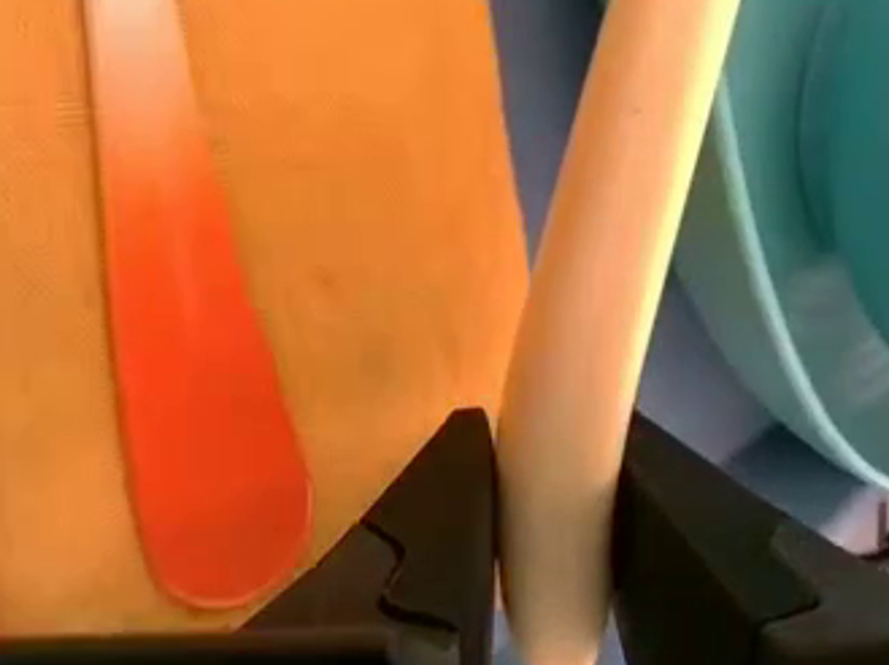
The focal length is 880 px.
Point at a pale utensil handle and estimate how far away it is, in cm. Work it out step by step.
Pixel: (617, 206)
Opposite edges: (552, 204), (674, 232)
Apparent span = √((674 - 552)² + (232 - 204)²) = 125 px
Actual span ≈ 1.2 cm
Depth = focal length × actual span / apparent span = 880 × 1.2 / 125 = 8.4 cm
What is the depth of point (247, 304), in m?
0.103
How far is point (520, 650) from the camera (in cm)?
9.2
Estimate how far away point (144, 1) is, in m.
0.090
